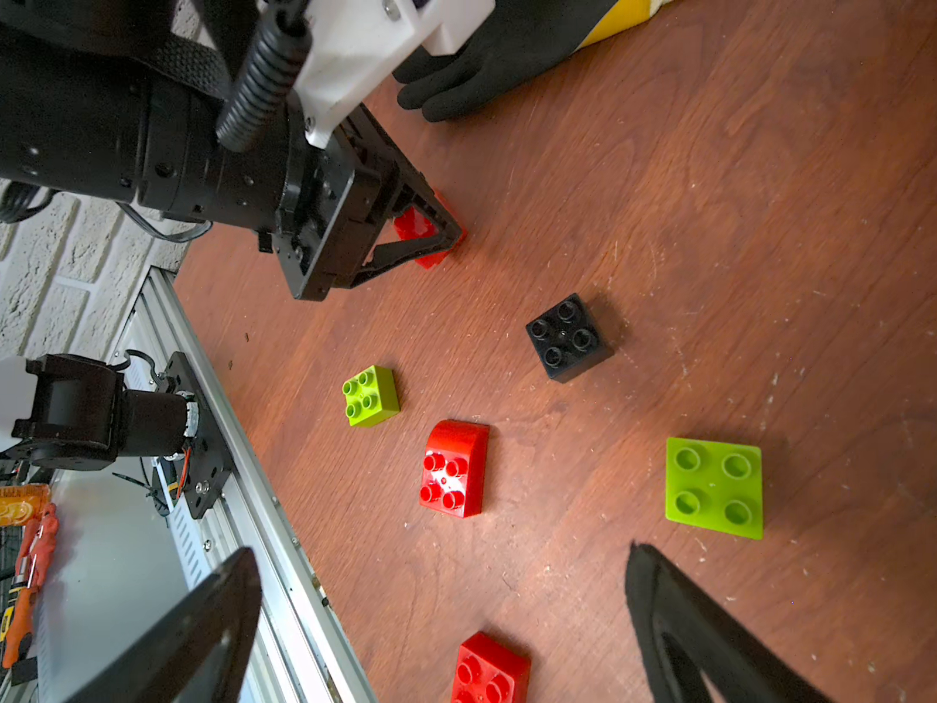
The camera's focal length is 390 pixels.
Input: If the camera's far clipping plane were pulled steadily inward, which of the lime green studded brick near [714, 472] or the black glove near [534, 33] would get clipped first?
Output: the black glove
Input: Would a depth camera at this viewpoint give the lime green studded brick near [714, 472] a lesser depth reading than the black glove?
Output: yes
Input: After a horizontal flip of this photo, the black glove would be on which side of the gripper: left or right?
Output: left
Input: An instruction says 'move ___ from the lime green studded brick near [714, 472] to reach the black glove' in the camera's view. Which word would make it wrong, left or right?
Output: right
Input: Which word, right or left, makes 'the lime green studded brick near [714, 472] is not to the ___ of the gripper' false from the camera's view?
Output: right
